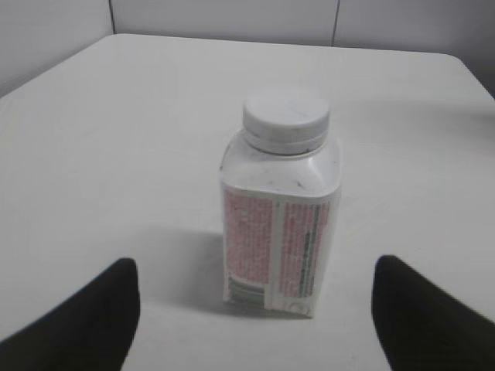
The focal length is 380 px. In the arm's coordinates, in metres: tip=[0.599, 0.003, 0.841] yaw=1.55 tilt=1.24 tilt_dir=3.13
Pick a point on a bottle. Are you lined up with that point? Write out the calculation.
Bottle: at (280, 224)
Where the gripper would land, going straight down: below the image
Offset right in the image ≈ 0.012 m
Offset up in the image ≈ 0.045 m
Image right, in the arm's axes = (cos(yaw), sin(yaw)) = (cos(1.55), sin(1.55)) = (0.021, 1.000)
Image up, in the arm's axes = (-sin(yaw), cos(yaw)) = (-1.000, 0.021)
Move = offset right × image right + offset up × image up = 0.012 × (0.021, 1.000) + 0.045 × (-1.000, 0.021) = (-0.045, 0.013) m
New position = tip + move = (0.599, 0.003) + (-0.045, 0.013) = (0.554, 0.016) m
Length of the move = √((-0.045)² + 0.013²) = 0.047 m
Lined up (within 0.02 m)? 0.047 ≥ 0.02, so no
